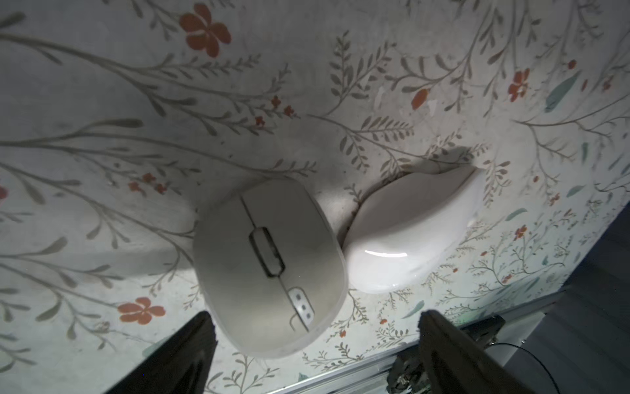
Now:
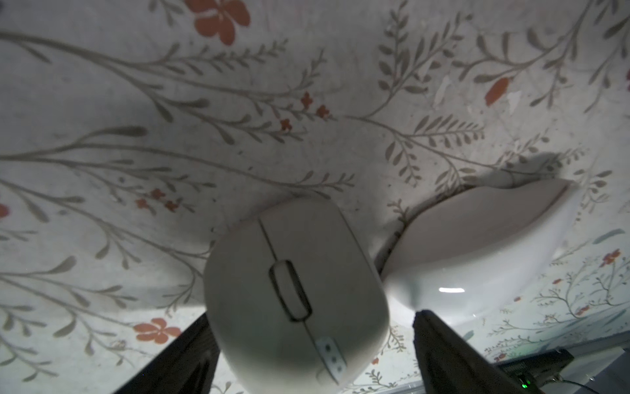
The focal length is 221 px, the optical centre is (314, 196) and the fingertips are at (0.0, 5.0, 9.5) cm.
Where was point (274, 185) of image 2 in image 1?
[251, 170]
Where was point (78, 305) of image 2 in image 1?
[65, 286]
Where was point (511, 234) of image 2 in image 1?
[434, 206]
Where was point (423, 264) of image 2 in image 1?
[373, 233]
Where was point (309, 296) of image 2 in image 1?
[282, 256]
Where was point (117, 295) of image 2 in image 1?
[104, 274]
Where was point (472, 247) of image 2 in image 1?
[407, 217]
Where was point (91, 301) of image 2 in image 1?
[78, 281]
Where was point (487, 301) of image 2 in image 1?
[422, 260]
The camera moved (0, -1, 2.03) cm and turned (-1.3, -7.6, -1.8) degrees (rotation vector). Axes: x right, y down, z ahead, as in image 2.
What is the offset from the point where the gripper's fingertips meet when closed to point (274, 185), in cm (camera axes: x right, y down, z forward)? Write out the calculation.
In image 1: (251, 170)
Lens distortion: small, but non-square pixels can throw off triangulation
Depth: about 8.3 cm
Right of the camera = (x - centre x) * depth / focal length = (274 - 314) * 8.3 / 221 = -1.5 cm
Down from the camera = (y - centre y) * depth / focal length = (185 - 196) * 8.3 / 221 = -0.4 cm
From the fingertips = (right, down, depth) - fingertips = (-1.5, -0.4, 8.3) - (0.0, 5.0, 9.5) = (-1.5, -5.4, -1.2) cm
Between the fingers? no
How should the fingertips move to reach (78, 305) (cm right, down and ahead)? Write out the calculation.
In image 1: (65, 286)
Lens distortion: small
With the camera's turn undone = (65, 286) rotated by (1.3, 7.6, 1.8) degrees = (123, 263)
Shift in x = 123 - 78 = 45 px
Pixels from centre = 123 - 314 = -191 px
Depth = (focal length * move right - pixels from centre * move ahead) / shift = (221 * 0 - (-191) * 2.03) / 45 = (0 - (-387.73)) / 45 = 387.73 / 45 = 8.6 cm
Right of the camera: about -9.2 cm
Down from the camera: about 4.0 cm
From the fingertips = (right, down, depth) - fingertips = (-9.2, 4.0, 8.6) - (0.0, 5.0, 9.5) = (-9.2, -1.0, -0.9) cm
Between the fingers? no
